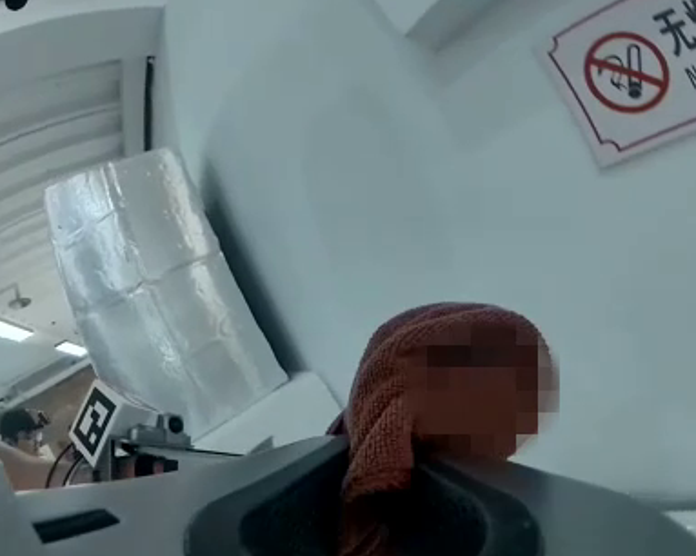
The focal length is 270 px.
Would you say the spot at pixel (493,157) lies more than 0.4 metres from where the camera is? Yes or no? No
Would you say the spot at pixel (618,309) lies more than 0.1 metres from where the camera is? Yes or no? Yes
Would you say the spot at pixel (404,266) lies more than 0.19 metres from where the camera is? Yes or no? Yes
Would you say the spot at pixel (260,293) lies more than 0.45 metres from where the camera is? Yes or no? Yes
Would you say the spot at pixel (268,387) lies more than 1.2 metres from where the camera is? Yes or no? No
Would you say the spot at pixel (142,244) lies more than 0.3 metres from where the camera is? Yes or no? Yes
